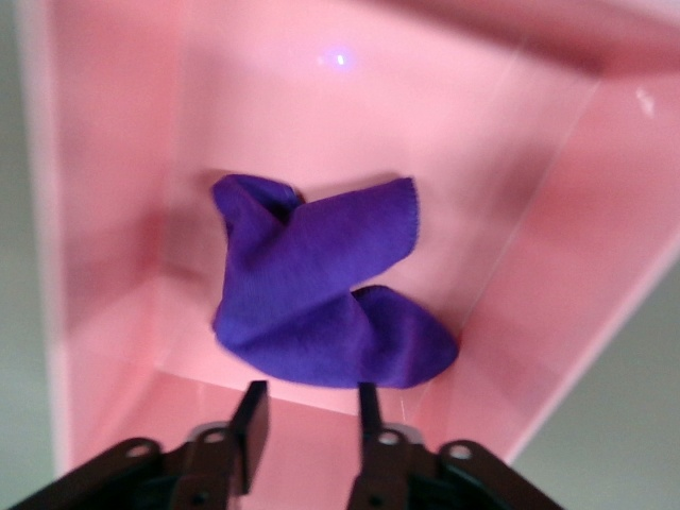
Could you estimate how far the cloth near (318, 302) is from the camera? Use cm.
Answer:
Somewhere near 24.3 centimetres.
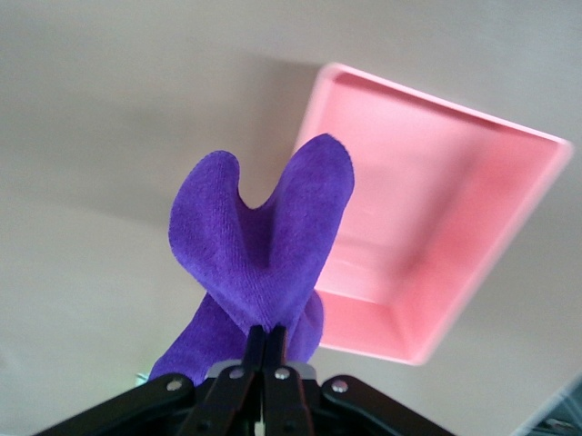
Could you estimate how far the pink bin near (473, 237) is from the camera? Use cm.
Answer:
Somewhere near 41.5 centimetres.
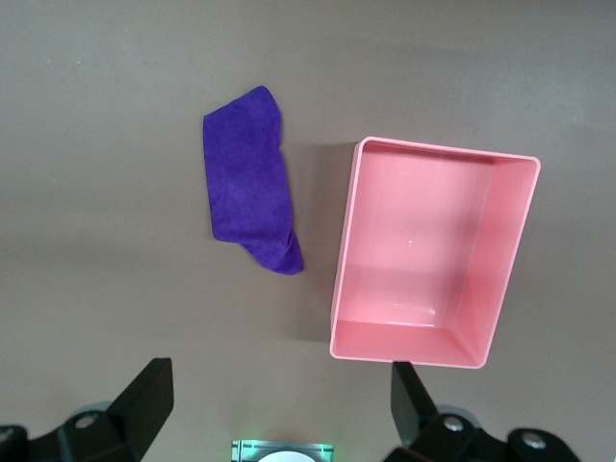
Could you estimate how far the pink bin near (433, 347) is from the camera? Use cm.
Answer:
Somewhere near 59.9 centimetres.
